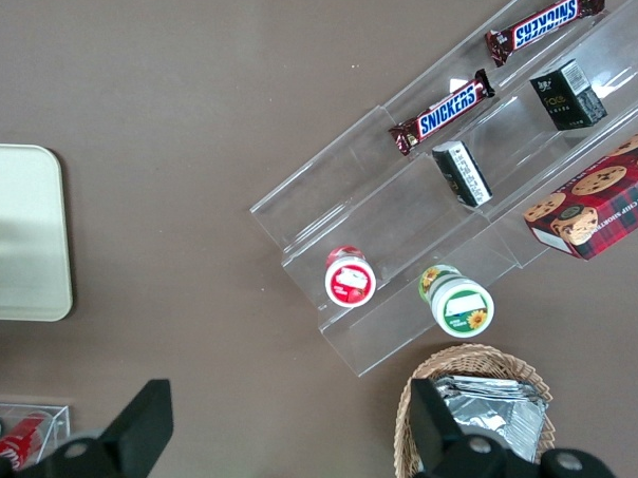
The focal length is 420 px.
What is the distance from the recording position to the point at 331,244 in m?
0.567

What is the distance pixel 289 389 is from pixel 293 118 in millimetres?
401

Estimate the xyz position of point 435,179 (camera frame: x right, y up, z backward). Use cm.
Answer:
(16.2, 8.2, -58.1)

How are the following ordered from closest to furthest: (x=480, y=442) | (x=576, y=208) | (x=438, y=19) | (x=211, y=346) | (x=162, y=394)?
(x=480, y=442), (x=162, y=394), (x=576, y=208), (x=438, y=19), (x=211, y=346)

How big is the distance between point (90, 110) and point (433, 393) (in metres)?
0.588

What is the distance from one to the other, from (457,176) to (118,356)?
0.542m

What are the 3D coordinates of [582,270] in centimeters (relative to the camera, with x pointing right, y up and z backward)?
(38.0, -4.6, -60.7)

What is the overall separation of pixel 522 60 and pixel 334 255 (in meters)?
0.349

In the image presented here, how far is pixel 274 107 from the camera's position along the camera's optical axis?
0.559 metres

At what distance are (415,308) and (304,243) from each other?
0.171m

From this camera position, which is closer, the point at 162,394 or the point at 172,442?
the point at 162,394

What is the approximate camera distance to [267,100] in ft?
1.829

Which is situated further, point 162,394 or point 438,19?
point 438,19

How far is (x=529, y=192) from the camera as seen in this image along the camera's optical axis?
464mm

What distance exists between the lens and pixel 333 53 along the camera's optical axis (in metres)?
0.546

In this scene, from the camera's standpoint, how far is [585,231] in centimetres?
34.5

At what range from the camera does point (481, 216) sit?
1.599 feet

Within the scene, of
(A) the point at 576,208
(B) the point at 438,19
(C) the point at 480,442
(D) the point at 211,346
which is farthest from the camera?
(D) the point at 211,346

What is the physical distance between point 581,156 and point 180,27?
20.41 inches

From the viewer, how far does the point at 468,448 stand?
0.325ft

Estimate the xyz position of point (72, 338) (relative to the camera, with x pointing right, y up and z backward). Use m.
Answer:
(-0.366, -0.147, -0.627)

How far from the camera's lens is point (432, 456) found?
114mm

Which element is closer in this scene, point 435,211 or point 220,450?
point 435,211
